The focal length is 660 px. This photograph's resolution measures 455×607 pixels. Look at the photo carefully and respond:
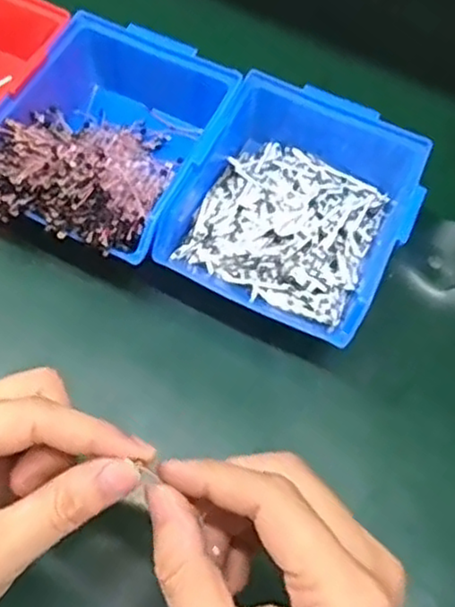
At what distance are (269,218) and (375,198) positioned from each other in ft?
0.248

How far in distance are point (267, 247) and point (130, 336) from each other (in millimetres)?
101

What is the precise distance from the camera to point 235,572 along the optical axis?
289 mm

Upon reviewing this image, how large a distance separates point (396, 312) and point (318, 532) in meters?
0.208

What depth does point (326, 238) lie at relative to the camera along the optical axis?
407mm

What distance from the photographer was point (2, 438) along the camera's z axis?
0.253m

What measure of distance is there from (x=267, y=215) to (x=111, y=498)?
213 mm

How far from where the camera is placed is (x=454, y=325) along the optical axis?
41.9 centimetres

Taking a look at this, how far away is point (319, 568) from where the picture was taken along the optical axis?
23.1 cm

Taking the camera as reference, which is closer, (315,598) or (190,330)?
(315,598)

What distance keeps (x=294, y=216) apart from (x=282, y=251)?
0.086 ft

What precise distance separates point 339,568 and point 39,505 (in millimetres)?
110

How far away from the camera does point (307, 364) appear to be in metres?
0.404

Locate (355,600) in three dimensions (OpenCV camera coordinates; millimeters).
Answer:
(41, 95, 227)

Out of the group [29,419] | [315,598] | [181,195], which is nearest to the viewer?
[315,598]

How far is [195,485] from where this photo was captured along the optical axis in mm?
255

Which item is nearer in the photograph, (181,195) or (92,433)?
(92,433)

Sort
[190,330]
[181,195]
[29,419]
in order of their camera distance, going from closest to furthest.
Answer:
[29,419] < [181,195] < [190,330]

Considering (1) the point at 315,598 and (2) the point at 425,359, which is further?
(2) the point at 425,359

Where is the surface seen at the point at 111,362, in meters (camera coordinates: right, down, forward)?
(-0.071, 0.035, 0.408)

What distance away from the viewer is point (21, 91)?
38.8 cm

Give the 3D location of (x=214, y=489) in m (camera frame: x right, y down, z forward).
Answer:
(-0.005, 0.068, 0.252)

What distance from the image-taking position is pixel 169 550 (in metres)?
0.249
